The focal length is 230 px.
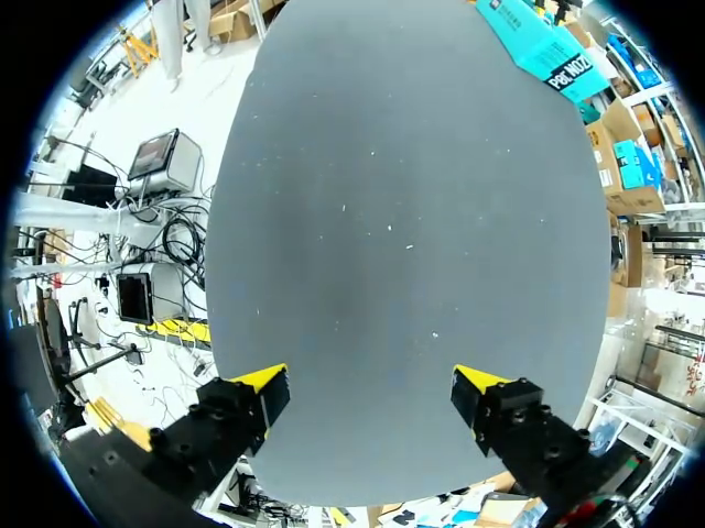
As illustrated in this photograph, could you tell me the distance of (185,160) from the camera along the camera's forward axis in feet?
2.10

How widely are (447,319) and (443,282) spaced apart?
1.64 inches

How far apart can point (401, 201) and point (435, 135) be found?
101 millimetres

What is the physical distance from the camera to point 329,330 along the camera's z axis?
226 mm

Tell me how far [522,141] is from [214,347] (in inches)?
19.48

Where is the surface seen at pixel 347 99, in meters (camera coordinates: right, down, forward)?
(-0.023, -0.215, 0.211)

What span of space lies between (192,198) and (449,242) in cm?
103.6

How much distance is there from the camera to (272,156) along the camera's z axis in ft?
0.68

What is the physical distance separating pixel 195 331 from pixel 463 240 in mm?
1185

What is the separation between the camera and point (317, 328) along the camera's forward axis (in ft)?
0.74

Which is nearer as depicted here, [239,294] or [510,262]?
[239,294]

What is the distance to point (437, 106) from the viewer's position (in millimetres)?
223

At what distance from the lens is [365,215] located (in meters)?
0.22

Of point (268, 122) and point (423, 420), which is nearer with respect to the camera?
point (268, 122)

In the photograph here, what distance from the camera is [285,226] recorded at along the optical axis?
0.21 metres

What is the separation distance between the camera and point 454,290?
23.9 cm

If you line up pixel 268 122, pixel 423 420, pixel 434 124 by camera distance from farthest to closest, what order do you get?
pixel 423 420 → pixel 434 124 → pixel 268 122

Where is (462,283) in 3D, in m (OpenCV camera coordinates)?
(0.104, 0.002, 0.239)

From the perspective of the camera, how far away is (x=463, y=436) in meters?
0.26

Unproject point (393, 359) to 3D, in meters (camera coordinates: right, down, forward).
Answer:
(0.029, 0.083, 0.236)

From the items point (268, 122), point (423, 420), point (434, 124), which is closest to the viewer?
point (268, 122)

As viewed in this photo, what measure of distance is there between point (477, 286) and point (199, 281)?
0.99 meters

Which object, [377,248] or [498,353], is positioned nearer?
[377,248]
